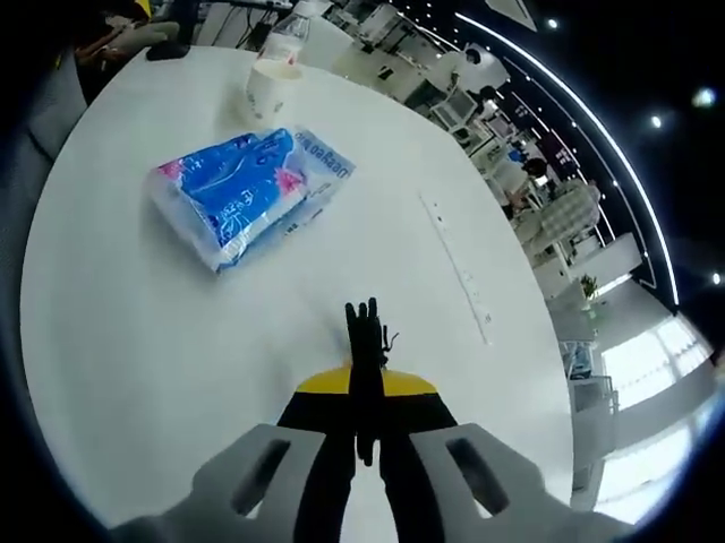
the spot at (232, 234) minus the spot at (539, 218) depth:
-1896 mm.
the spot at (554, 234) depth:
1890 mm.
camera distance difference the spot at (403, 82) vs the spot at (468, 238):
2858 mm.
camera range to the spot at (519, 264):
659 mm.
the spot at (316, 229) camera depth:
240 mm.
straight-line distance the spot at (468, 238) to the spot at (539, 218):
2341 mm.
